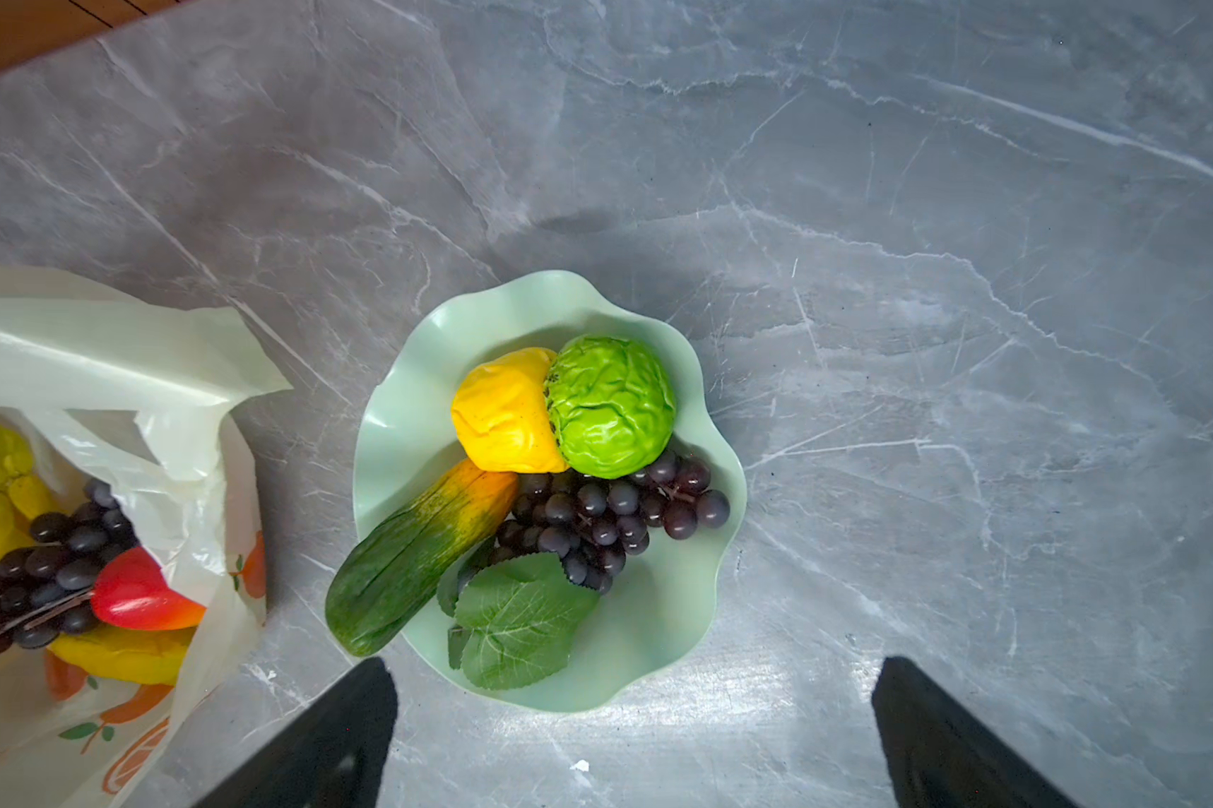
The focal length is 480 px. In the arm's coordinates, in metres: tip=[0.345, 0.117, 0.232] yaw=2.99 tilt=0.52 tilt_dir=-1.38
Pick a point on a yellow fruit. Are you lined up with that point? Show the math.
Yellow fruit: at (498, 410)
Spot straight below the gripper: (692, 520)
Gap right in the image ≈ -0.102 m
Gap up in the image ≈ 0.054 m
Image right, in the arm's axes = (cos(yaw), sin(yaw)) = (cos(2.99), sin(2.99)) = (-0.989, 0.151)
Image up, in the arm's axes = (-sin(yaw), cos(yaw)) = (-0.151, -0.989)
Move = gap right × image right + gap up × image up = -0.102 × (-0.989, 0.151) + 0.054 × (-0.151, -0.989) = (0.093, -0.069) m
New position = tip + move = (0.345, 0.117) + (0.093, -0.069) = (0.438, 0.048) m
Length of the move = √(0.093² + (-0.069)²) = 0.116 m
Lined up (within 0.02 m)? 0.116 ≥ 0.02, so no
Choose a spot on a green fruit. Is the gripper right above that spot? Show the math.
Green fruit: at (611, 395)
Spot straight below the gripper: (692, 520)
Gap right in the image ≈ -0.036 m
Gap up in the image ≈ 0.059 m
Image right, in the arm's axes = (cos(yaw), sin(yaw)) = (cos(2.99), sin(2.99)) = (-0.989, 0.151)
Image up, in the arm's axes = (-sin(yaw), cos(yaw)) = (-0.151, -0.989)
Move = gap right × image right + gap up × image up = -0.036 × (-0.989, 0.151) + 0.059 × (-0.151, -0.989) = (0.027, -0.064) m
New position = tip + move = (0.345, 0.117) + (0.027, -0.064) = (0.372, 0.053) m
Length of the move = √(0.027² + (-0.064)²) = 0.069 m
Lined up (within 0.02 m)? 0.069 ≥ 0.02, so no
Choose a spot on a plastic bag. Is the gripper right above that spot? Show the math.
Plastic bag: at (116, 381)
Spot straight below the gripper: (692, 520)
Gap right in the image ≈ -0.196 m
Gap up in the image ≈ 0.062 m
Image right, in the arm's axes = (cos(yaw), sin(yaw)) = (cos(2.99), sin(2.99)) = (-0.989, 0.151)
Image up, in the arm's axes = (-sin(yaw), cos(yaw)) = (-0.151, -0.989)
Move = gap right × image right + gap up × image up = -0.196 × (-0.989, 0.151) + 0.062 × (-0.151, -0.989) = (0.184, -0.091) m
New position = tip + move = (0.345, 0.117) + (0.184, -0.091) = (0.529, 0.026) m
Length of the move = √(0.184² + (-0.091)²) = 0.205 m
Lined up (within 0.02 m)? 0.205 ≥ 0.02, so no
